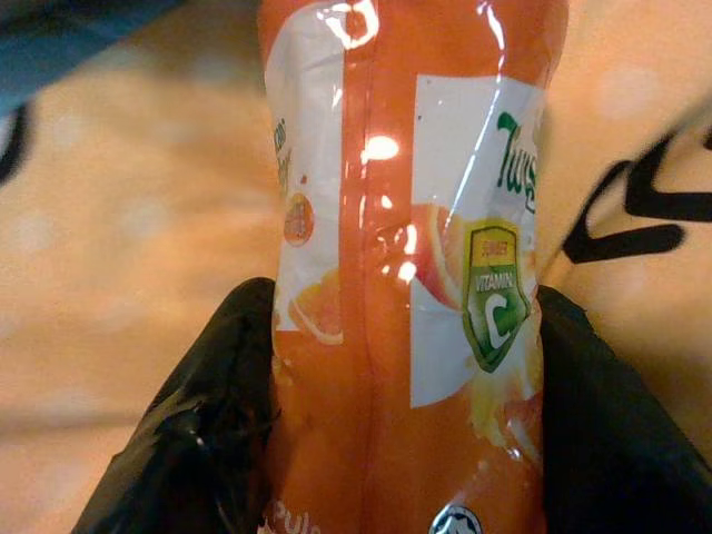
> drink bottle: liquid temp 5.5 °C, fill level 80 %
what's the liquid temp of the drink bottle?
The liquid in the drink bottle is at 5.5 °C.
> Is the point at [703, 320] less than 4.8 centimetres away from where the picture was taken?
No.
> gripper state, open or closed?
closed around the bottle
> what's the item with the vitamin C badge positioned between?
between the two black gripper fingers
> Estimate the distance that separates the orange bottle located at [405, 223] and the point at [564, 424]. (Unit: centimeters) Just the number.
3.8
> So how far away from us is the orange bottle located at [405, 223] in this picture (centimeters)? Just the number.
6.4
> The point at [343, 41] vs the point at [660, 238]: is the first one nearer the camera?
Yes.
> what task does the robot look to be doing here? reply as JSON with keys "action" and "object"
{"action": "grasping", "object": "orange drink bottle"}
